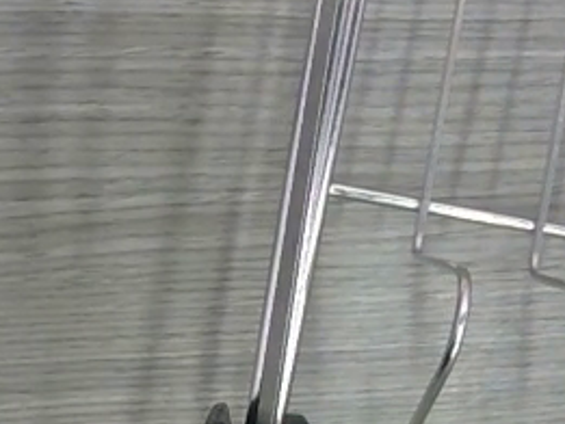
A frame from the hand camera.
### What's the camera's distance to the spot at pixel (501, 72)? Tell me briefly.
It's roughly 0.232 m from the lens.

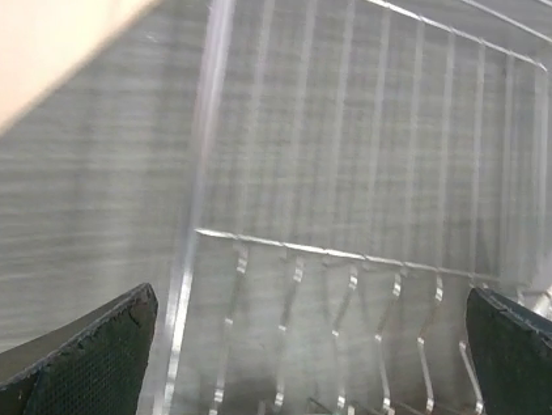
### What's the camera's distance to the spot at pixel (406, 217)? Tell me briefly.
It's roughly 0.388 m from the lens.

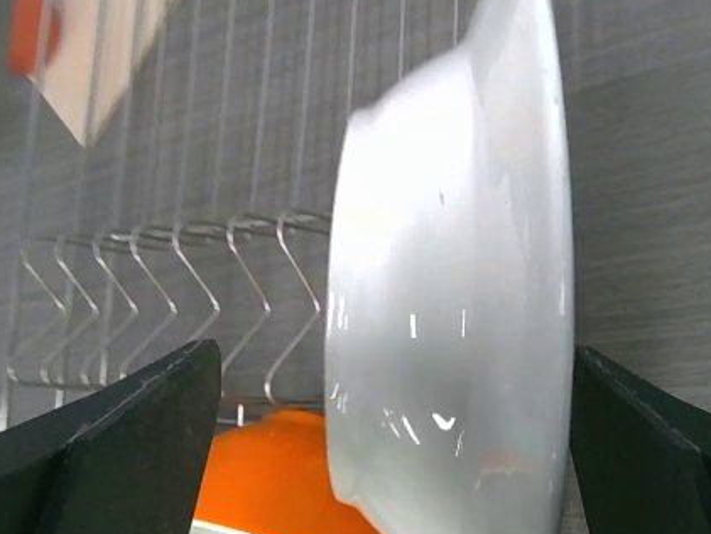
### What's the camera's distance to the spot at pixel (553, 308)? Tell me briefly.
It's roughly 0.105 m from the lens.

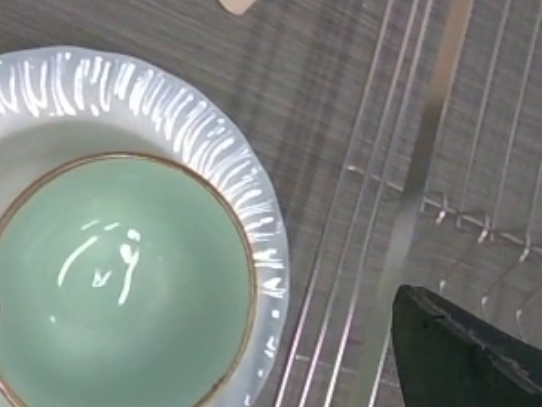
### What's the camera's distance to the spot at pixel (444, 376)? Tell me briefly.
It's roughly 0.121 m from the lens.

